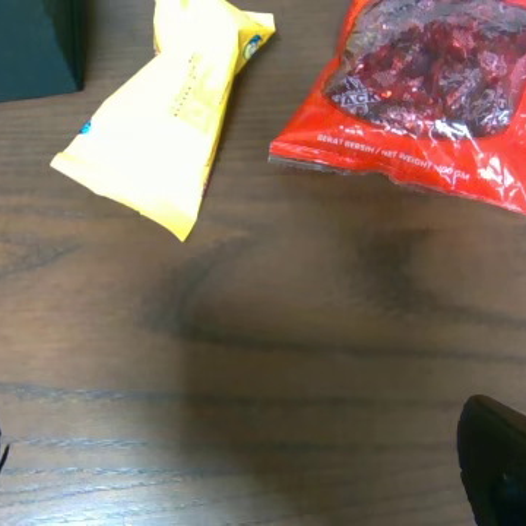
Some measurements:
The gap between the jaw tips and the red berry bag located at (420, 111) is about 16.4 centimeters.
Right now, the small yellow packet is 14.2 centimeters from the gripper tips.
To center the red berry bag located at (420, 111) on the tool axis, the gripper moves 8.2 centimeters right and 4.6 centimeters up.
